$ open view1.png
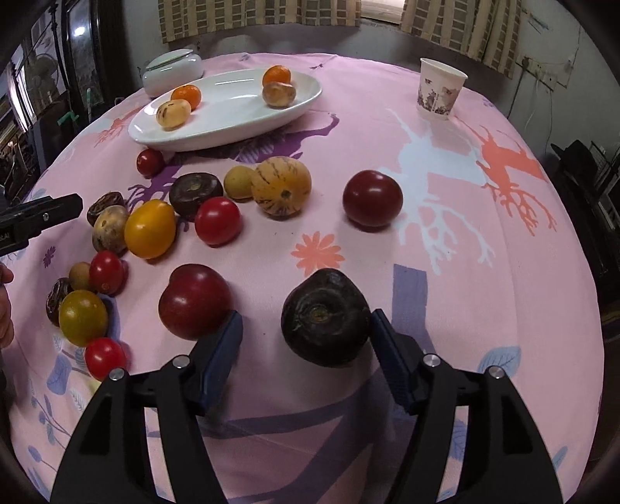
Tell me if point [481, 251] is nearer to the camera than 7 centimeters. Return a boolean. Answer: False
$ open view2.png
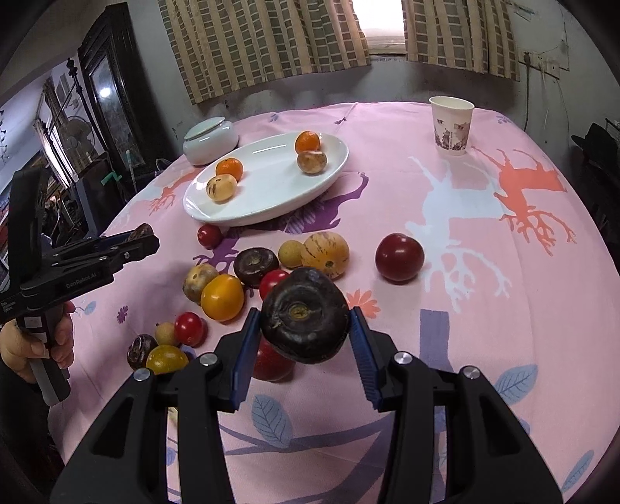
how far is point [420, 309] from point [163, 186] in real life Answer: 56.0 centimeters.
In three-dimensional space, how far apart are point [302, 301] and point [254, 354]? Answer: 3.4 centimeters.
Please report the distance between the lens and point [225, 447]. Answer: 12.4 centimeters.
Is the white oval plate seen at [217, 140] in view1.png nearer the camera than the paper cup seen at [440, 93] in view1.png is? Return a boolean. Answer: True
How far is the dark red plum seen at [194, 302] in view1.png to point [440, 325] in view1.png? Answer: 13.6 centimeters.
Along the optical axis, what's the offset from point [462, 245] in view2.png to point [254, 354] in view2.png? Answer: -9.5 centimeters.
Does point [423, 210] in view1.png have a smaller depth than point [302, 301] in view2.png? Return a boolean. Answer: False
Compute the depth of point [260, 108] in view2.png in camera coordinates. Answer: 103.0 centimeters.
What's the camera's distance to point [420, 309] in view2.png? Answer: 16.8 centimeters.
